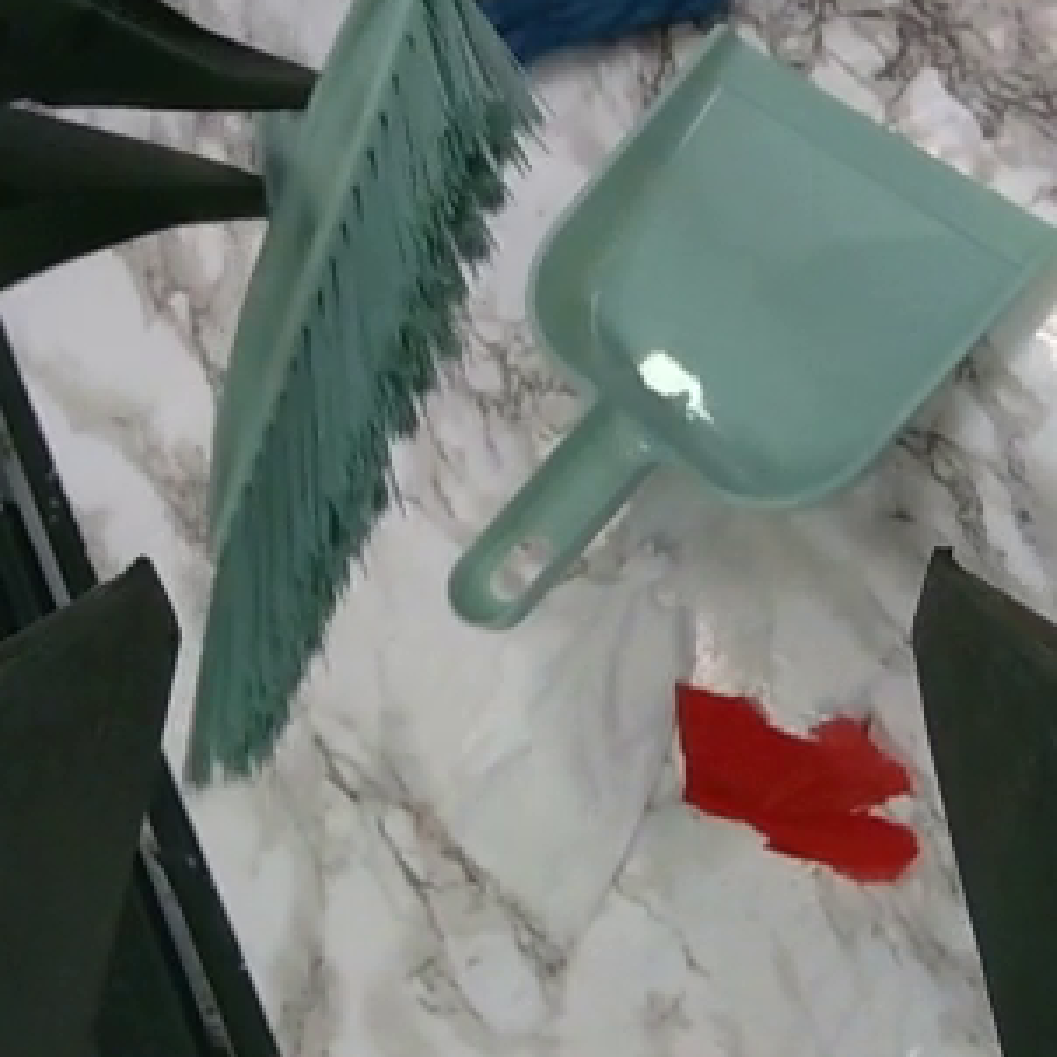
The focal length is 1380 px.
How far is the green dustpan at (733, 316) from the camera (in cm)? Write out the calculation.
Real size ≈ 20.4 cm
Opposite edges: (464, 618), (894, 138)
Apparent size = √((894 − 464)² + (618 − 138)²) = 644 px
Distance from the camera = focal length × real size ÷ apparent size = 1380 × 20.4 ÷ 644 = 43.7 cm
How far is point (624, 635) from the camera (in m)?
0.45
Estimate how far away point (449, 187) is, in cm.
17.9
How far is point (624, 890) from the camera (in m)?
0.43
